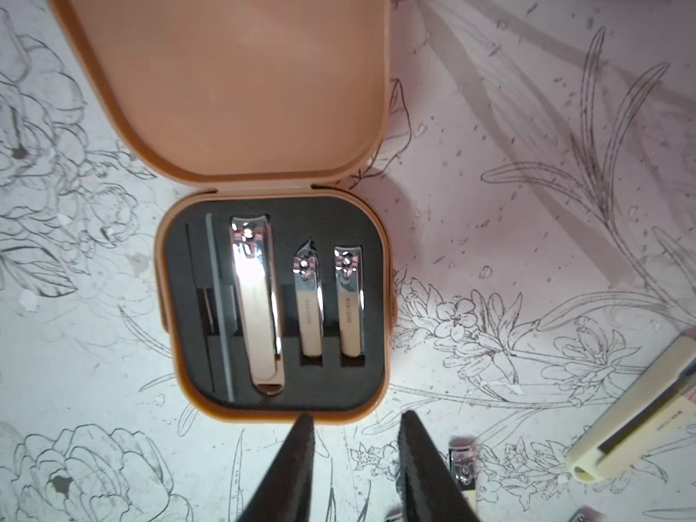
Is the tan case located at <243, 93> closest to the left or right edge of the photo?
left
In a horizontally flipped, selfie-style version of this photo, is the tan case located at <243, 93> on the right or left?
right
